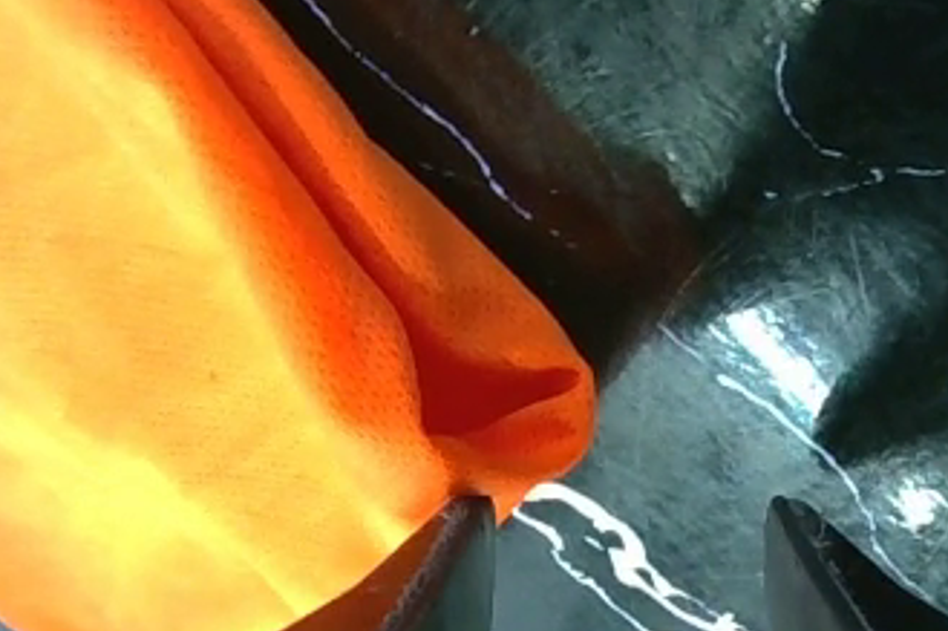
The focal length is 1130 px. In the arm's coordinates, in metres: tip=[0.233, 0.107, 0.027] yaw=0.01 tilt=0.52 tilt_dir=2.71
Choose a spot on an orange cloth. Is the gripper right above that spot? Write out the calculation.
Orange cloth: at (73, 280)
Where the gripper would land: (686, 445)
Offset right in the picture ≈ -0.093 m
Offset up in the picture ≈ 0.016 m
Picture right, in the arm's axes = (cos(yaw), sin(yaw)) = (cos(0.01), sin(0.01)) = (1.000, 0.010)
Picture up, in the arm's axes = (-sin(yaw), cos(yaw)) = (-0.010, 1.000)
Move = offset right × picture right + offset up × picture up = -0.093 × (1.000, 0.010) + 0.016 × (-0.010, 1.000) = (-0.093, 0.015) m
Target = tip + move = (0.233, 0.107) + (-0.093, 0.015) = (0.140, 0.122) m
Distance to move = √((-0.093)² + 0.015²) = 0.094 m
Lined up (within 0.02 m)? 0.094 ≥ 0.02, so no
